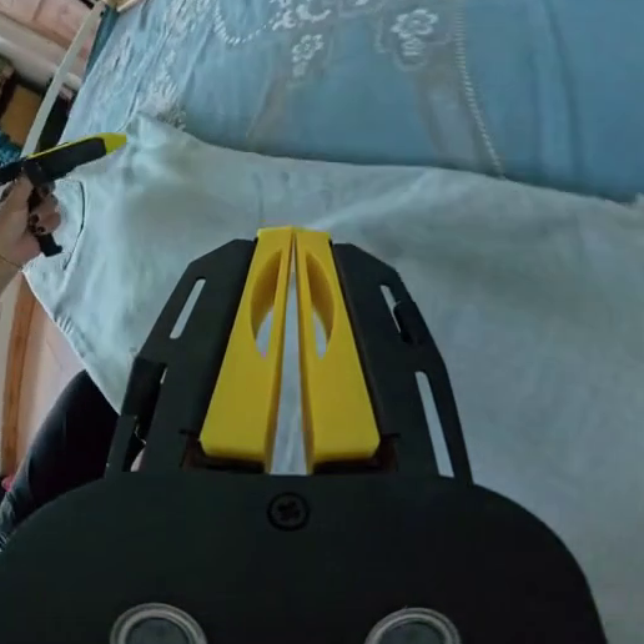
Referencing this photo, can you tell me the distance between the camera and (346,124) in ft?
0.734

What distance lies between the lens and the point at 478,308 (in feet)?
0.561

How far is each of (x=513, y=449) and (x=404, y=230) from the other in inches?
5.13

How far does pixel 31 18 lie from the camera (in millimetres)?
869

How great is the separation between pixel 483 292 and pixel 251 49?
34.5 cm

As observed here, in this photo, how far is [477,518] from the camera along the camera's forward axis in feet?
0.173

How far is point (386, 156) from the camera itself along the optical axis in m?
0.205

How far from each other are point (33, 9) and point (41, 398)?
2.437 metres

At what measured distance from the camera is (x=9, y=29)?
886 millimetres

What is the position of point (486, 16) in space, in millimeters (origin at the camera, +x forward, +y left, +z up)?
(166, -122, 200)

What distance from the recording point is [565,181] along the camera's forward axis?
14.8 centimetres

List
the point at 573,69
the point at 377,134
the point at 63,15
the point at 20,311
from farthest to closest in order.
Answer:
the point at 20,311 → the point at 63,15 → the point at 377,134 → the point at 573,69

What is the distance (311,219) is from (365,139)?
6.7cm

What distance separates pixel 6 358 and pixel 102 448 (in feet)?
10.036

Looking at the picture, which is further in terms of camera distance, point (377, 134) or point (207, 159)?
point (207, 159)

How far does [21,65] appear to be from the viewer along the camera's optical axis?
1170 mm

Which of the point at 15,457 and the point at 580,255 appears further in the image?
the point at 15,457

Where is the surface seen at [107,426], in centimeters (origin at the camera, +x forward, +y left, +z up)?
(37.4, 25.2, -13.7)

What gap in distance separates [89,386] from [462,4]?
55.6 cm

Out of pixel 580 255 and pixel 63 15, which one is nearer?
pixel 580 255

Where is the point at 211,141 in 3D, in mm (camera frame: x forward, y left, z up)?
(313, 113, 181)

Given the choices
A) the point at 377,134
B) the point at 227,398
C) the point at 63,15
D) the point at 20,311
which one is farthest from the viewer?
the point at 20,311

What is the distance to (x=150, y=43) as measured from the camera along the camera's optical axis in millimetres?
477
